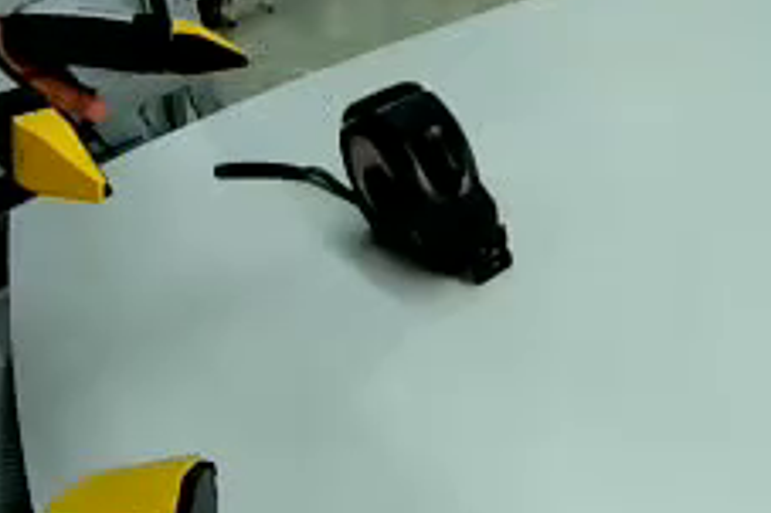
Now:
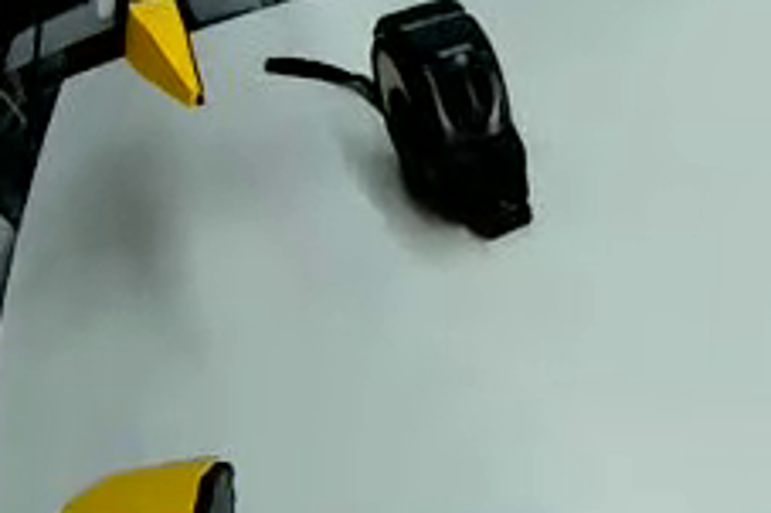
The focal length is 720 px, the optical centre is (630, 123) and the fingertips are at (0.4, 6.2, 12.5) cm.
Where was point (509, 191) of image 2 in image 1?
[488, 240]
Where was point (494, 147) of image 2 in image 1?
[467, 205]
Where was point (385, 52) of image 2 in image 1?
[360, 136]
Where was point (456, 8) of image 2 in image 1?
[416, 88]
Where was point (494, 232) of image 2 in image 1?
[479, 279]
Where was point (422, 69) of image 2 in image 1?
[402, 144]
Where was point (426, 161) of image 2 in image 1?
[409, 226]
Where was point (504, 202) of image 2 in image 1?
[485, 250]
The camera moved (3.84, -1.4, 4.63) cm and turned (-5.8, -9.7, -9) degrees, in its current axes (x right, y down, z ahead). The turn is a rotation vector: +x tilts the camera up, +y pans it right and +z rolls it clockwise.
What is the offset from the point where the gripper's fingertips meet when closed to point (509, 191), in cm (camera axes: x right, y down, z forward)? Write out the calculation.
Same point in image 1: (488, 240)
Lens distortion: small
With the camera's turn undone = (488, 240) rotated by (5.8, 9.7, 9) degrees = (602, 151)
Disparity in x = 602 − 509 = 93 px
Pixels from centre = 602 − 630 = -28 px
Depth = (focal length × move right − pixels from centre × move ahead) / disparity = (720 × 3.84 − (-28) × 4.63) / 93 = (2764.8 − (-129.64)) / 93 = 2894.44 / 93 = 31.1 cm
Right of the camera = (x − centre x) × depth / focal length = (509 − 630) × 31.1 / 720 = -5.2 cm
Down from the camera = (y − centre y) × depth / focal length = (191 − 123) × 31.1 / 720 = 2.9 cm
From the fingertips = (right, down, depth) − fingertips = (-5.2, 2.9, 31.1) − (0.4, 6.2, 12.5) = (-5.6, -3.3, 18.6) cm
Would closing now pinch that exact spot? no
